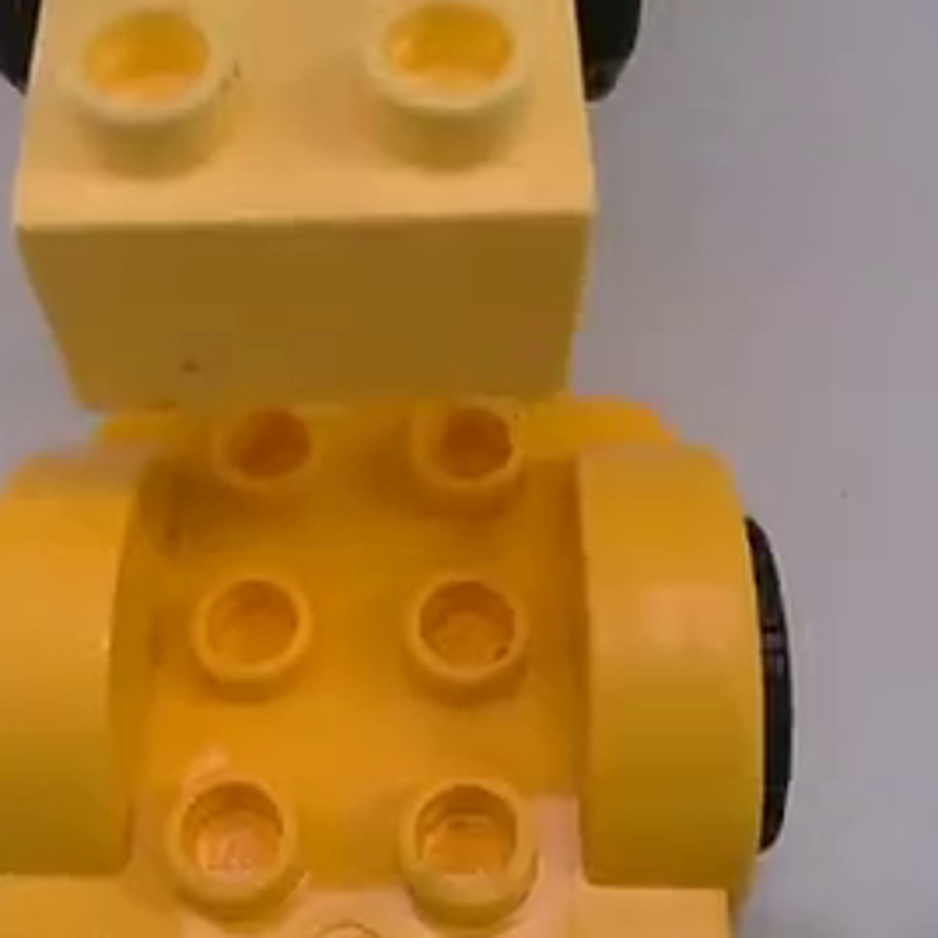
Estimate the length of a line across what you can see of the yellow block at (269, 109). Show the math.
True size ≈ 3.1 cm
Endpoints: (26, 118), (582, 99)
Apparent size = √((582 - 26)² + (118 - 99)²) = 556 px
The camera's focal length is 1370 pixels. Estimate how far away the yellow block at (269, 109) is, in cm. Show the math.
Distance = focal length × true size / apparent size = 1370 × 3.1 / 556 = 7.6 cm
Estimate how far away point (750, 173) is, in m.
0.160
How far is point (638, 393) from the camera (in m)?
0.143
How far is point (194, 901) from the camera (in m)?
0.094
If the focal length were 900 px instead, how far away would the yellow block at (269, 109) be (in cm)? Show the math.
Distance = focal length × true size / apparent size = 900 × 3.1 / 556 = 5.0 cm
